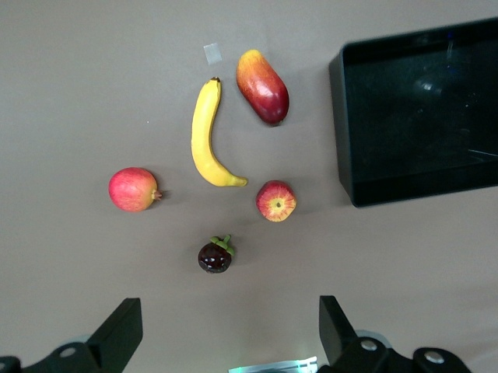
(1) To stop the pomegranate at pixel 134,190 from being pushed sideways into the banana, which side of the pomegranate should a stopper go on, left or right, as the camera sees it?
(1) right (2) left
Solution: (1) right
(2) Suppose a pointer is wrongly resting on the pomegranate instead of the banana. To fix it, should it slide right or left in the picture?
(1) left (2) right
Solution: (2) right
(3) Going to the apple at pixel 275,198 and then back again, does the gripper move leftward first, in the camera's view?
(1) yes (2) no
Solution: (2) no
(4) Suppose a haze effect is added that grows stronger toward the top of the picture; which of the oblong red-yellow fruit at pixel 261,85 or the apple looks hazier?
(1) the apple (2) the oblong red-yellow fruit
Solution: (2) the oblong red-yellow fruit
